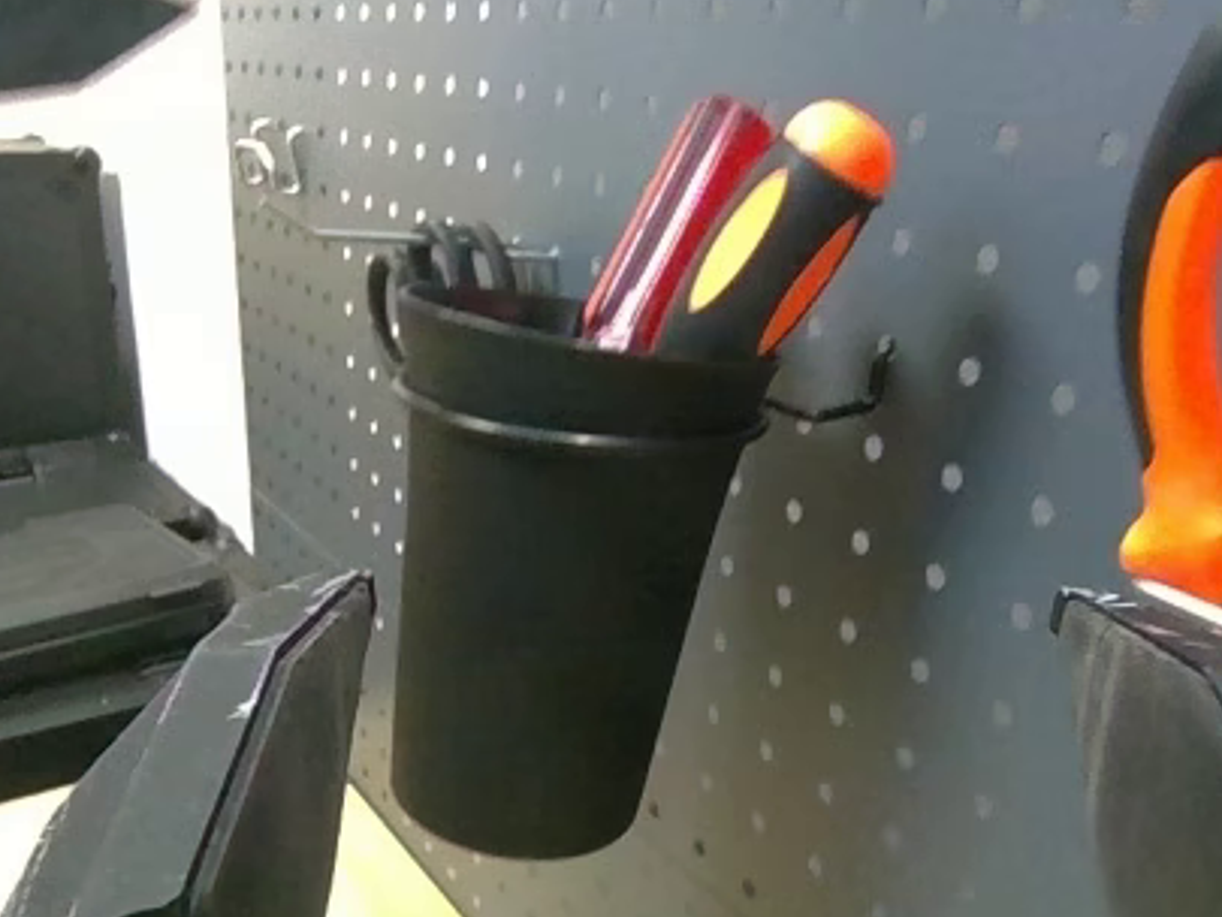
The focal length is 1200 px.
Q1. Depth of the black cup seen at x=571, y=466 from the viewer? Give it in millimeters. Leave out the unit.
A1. 232

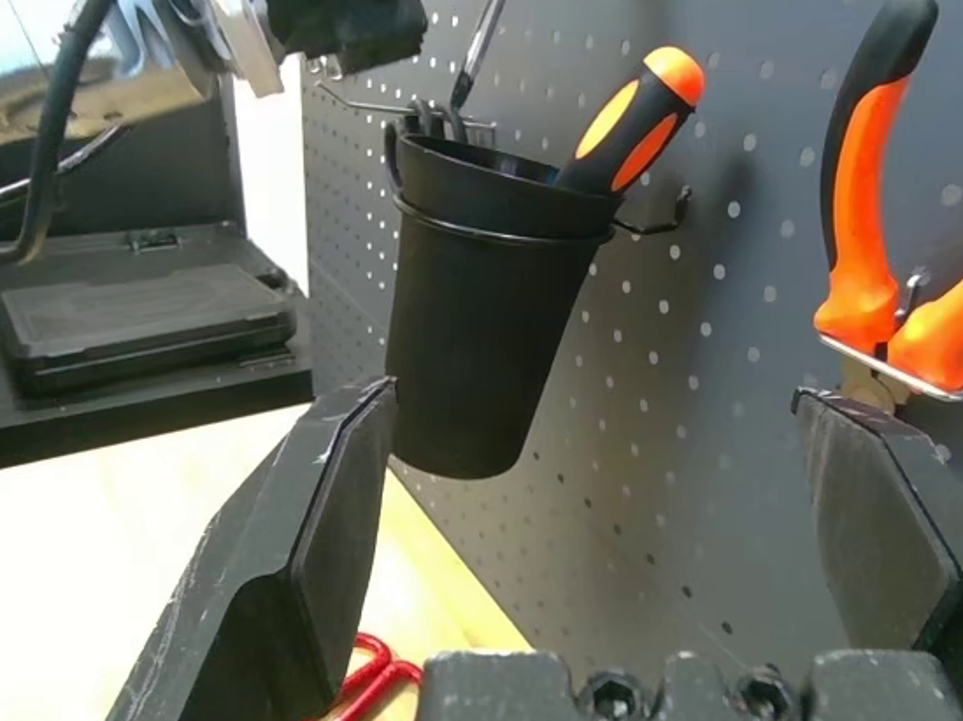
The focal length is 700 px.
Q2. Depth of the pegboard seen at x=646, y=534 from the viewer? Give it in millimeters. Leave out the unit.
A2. 330

